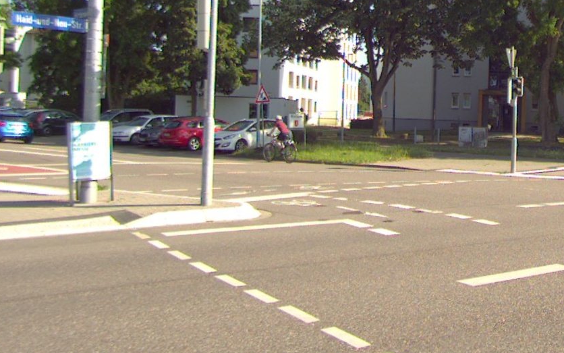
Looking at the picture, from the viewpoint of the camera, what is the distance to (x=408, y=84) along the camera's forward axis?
55099 mm

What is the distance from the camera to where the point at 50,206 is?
11.0m

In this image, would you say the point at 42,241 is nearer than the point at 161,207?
Yes

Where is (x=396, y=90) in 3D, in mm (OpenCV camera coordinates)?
(9607, -6966, 55170)

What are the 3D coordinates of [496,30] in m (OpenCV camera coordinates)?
(12.44, -8.18, 36.88)

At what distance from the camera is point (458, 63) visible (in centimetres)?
4601

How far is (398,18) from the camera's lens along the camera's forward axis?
4244 cm

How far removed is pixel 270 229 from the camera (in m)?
9.13

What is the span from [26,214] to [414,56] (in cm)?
4790

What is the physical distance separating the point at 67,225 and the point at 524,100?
162 ft

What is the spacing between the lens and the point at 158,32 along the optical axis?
55211 millimetres

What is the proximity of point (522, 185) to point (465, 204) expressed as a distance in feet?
14.4

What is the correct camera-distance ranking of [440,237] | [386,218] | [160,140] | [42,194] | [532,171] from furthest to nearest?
[160,140]
[532,171]
[42,194]
[386,218]
[440,237]

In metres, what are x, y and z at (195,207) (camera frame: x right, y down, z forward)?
(-1.19, 0.42, 10.22)

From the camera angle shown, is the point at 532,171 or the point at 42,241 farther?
the point at 532,171

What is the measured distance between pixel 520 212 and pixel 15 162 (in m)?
15.2

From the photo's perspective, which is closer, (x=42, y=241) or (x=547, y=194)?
(x=42, y=241)

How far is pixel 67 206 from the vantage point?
11.0 metres

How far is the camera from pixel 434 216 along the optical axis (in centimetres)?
1026

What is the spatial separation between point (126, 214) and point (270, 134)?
21.8 m

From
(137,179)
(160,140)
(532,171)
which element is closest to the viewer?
(137,179)

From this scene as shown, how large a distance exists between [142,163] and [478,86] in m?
36.6

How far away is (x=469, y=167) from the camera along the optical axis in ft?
72.4
